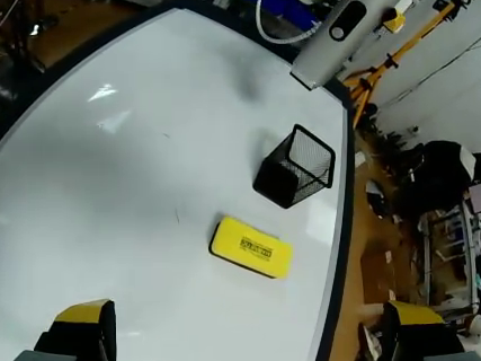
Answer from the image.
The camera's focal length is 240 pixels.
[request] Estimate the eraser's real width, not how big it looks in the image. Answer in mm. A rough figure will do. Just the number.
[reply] 52
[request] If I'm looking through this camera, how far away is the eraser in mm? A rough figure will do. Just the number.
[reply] 303
